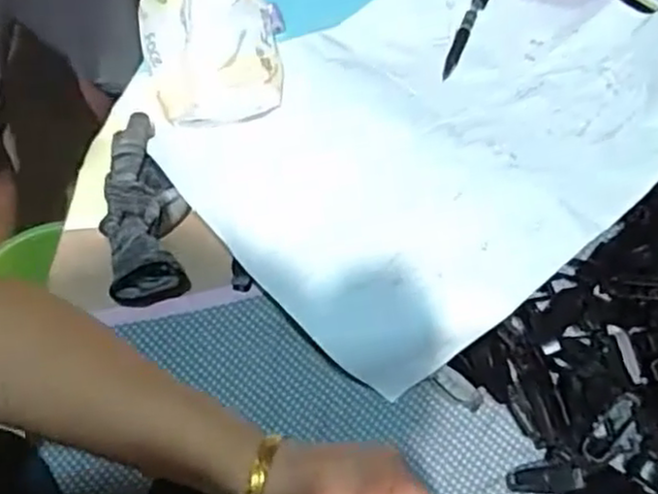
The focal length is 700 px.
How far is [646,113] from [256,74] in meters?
0.314

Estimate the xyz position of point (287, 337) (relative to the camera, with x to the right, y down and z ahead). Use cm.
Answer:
(-3.3, 7.0, 53.9)

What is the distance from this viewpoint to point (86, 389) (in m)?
0.354

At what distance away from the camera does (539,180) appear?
0.549 metres

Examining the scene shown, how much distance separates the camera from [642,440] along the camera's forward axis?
0.503m

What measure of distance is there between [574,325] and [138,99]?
1.323 ft

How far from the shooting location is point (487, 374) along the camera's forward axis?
510mm

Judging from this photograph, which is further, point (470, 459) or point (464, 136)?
point (464, 136)

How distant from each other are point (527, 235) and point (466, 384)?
116mm

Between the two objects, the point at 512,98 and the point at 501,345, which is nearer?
the point at 501,345

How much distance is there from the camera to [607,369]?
1.674ft

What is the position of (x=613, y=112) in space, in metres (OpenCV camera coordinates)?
(0.229, -0.108, 0.590)

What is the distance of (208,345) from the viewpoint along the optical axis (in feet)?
1.770

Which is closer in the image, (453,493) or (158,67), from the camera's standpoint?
(453,493)

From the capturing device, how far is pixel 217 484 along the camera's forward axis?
346mm

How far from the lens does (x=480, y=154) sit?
0.564 m

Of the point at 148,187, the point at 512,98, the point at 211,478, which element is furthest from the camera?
the point at 512,98

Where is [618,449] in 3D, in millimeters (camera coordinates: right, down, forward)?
(203, 143, 504)

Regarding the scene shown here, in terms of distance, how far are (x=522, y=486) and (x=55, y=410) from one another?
0.321m

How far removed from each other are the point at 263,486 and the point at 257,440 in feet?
0.077

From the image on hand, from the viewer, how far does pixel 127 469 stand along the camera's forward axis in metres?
0.491

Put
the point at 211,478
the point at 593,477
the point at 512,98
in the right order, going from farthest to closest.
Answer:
the point at 512,98 → the point at 593,477 → the point at 211,478

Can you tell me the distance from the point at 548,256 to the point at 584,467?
0.477ft
